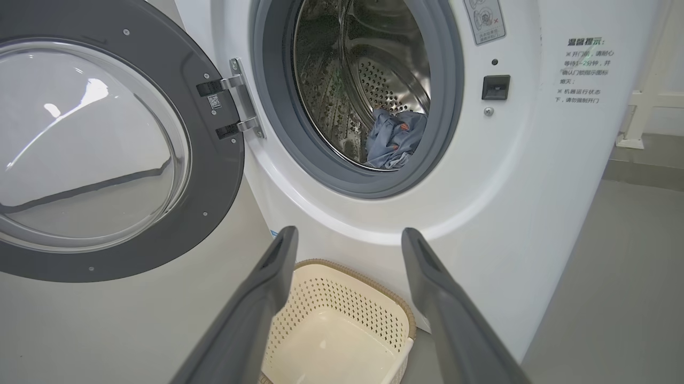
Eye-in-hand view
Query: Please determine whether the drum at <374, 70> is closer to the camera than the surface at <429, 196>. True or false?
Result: false
